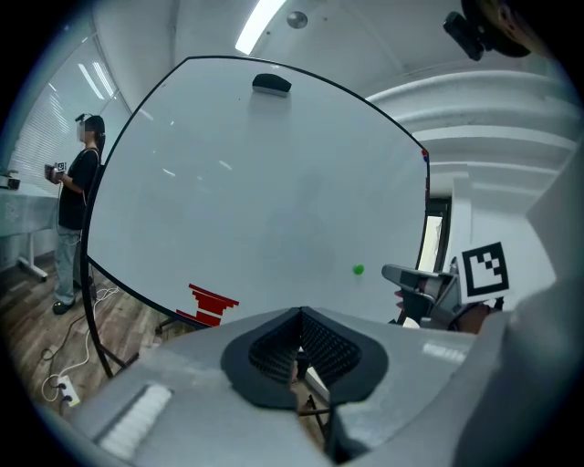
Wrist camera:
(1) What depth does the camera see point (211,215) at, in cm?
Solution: 29.3
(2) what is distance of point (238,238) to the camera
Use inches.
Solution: 12.1
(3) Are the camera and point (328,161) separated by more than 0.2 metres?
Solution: yes
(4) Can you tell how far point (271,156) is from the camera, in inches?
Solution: 12.5
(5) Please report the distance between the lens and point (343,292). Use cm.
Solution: 36.6
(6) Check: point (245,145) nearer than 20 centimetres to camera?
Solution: no
